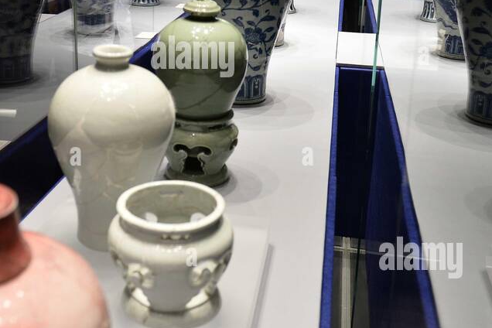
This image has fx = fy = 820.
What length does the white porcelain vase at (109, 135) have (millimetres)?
301 mm
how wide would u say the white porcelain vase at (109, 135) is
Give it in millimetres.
177 mm
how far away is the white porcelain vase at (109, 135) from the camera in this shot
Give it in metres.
1.188 m
